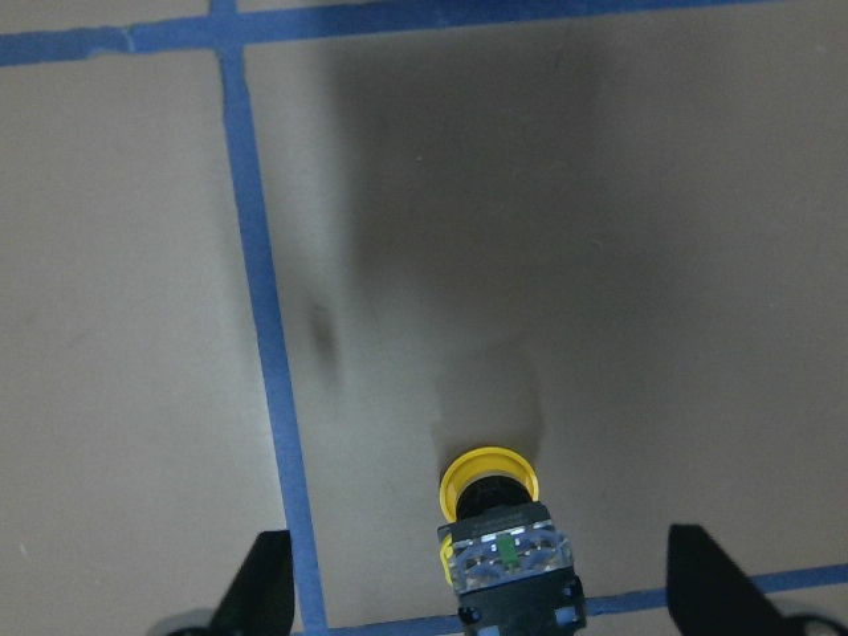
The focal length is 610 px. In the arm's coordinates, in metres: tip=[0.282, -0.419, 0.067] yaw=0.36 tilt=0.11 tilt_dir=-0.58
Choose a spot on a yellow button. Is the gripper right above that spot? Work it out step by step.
Yellow button: pixel (502, 543)
Going straight down, the gripper lands at: (448, 427)
Gap right in the image ≈ 0.011 m
Gap up in the image ≈ -0.014 m
Image right, in the arm's axes = (cos(yaw), sin(yaw)) = (cos(0.36), sin(0.36)) = (0.936, 0.352)
Image up, in the arm's axes = (-sin(yaw), cos(yaw)) = (-0.352, 0.936)
Move = gap right × image right + gap up × image up = 0.011 × (0.936, 0.352) + (-0.014) × (-0.352, 0.936) = (0.015, -0.009) m
Target = tip + move = (0.282, -0.419) + (0.015, -0.009) = (0.297, -0.428) m
Length of the move = √(0.015² + (-0.009)²) = 0.017 m
Lined up (within 0.02 m)? 0.017 < 0.02, so yes
